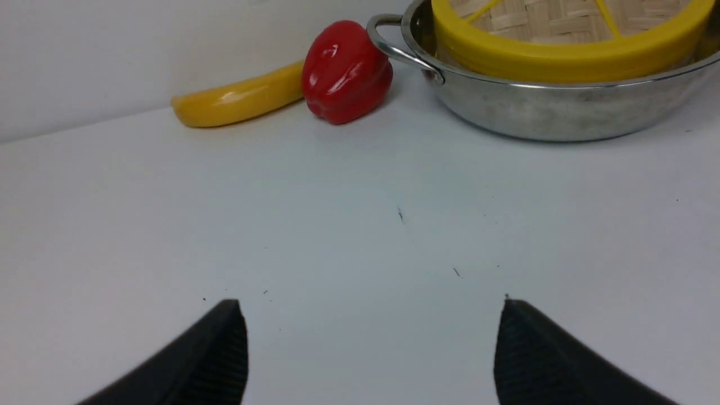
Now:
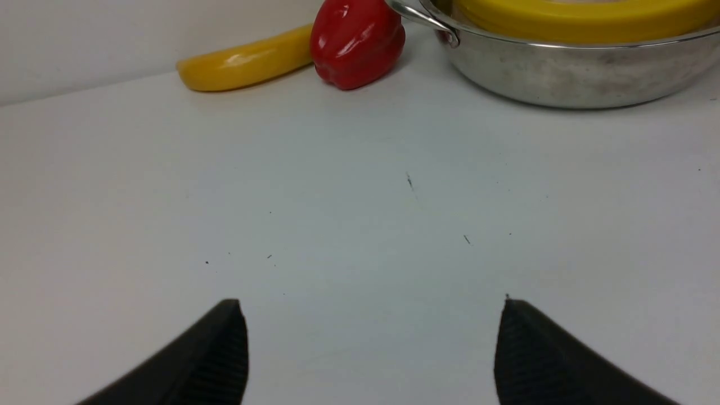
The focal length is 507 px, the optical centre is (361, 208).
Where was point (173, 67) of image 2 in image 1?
[168, 103]
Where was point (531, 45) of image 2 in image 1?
[512, 85]
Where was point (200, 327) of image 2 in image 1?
on the gripper
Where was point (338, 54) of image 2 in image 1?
[329, 91]
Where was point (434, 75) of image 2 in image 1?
[422, 109]
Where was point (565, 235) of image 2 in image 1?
[549, 269]
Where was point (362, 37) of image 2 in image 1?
[351, 75]
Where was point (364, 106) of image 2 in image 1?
[355, 140]
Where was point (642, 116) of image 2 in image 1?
[622, 149]
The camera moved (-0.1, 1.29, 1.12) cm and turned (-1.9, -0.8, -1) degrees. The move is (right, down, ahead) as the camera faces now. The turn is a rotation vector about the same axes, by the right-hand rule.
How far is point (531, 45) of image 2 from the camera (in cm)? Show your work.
Same point in image 1: (512, 85)
Lens distortion: small
Corrected for the turn = (512, 85) rotated by (1.9, 0.8, 1) degrees = (523, 69)
Disparity in y = 69 − 45 = 24 px
Pixels from centre = 69 − 208 = -139 px
Depth = (focal length × move down − pixels from centre × move ahead) ÷ disparity = (507 × 1.29 − (-139) × 1.12) ÷ 24 = (654.03 − (-155.68)) ÷ 24 = 809.71 ÷ 24 = 33.7 cm
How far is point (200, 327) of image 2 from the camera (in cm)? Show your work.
Same point in image 1: it moves with the camera, so can't triangulate
Depth by eye ≈ 10.0 cm
